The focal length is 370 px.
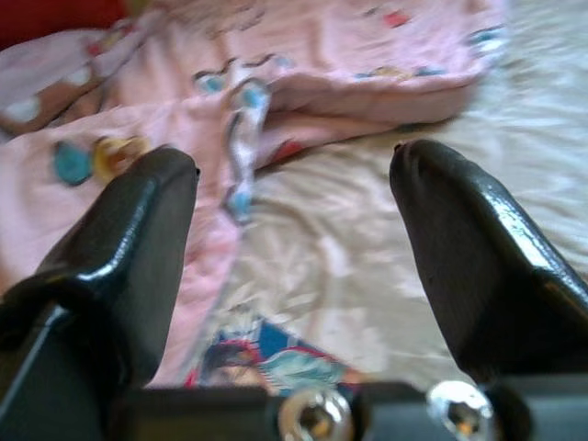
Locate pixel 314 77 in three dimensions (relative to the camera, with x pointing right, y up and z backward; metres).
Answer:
(0.031, 0.184, -0.485)

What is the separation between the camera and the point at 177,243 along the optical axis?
8.4 cm

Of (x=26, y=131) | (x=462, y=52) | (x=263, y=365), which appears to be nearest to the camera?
(x=263, y=365)

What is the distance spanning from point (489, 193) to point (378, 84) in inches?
18.63

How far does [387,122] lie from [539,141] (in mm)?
228

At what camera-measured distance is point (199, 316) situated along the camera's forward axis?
0.350 meters

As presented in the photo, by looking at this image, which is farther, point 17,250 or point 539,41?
point 539,41

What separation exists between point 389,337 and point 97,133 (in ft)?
1.273

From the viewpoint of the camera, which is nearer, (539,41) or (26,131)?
(26,131)

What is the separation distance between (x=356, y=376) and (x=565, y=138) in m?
0.486

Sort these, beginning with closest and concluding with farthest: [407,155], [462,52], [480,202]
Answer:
[480,202] < [407,155] < [462,52]

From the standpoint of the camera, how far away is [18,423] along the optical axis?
4.7 centimetres

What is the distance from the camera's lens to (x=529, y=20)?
2.481 feet

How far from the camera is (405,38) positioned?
2.189 ft

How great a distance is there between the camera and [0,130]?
46.1 centimetres

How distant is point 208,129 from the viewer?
17.73 inches

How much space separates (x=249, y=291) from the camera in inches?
15.07

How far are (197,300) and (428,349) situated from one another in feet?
0.745

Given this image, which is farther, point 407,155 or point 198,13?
point 198,13

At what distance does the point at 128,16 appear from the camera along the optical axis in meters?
0.731

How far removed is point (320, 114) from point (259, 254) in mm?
226

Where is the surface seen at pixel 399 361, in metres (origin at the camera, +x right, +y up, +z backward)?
(0.101, -0.136, -0.344)

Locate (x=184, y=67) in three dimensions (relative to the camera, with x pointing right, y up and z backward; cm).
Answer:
(-17.4, 24.3, -59.7)
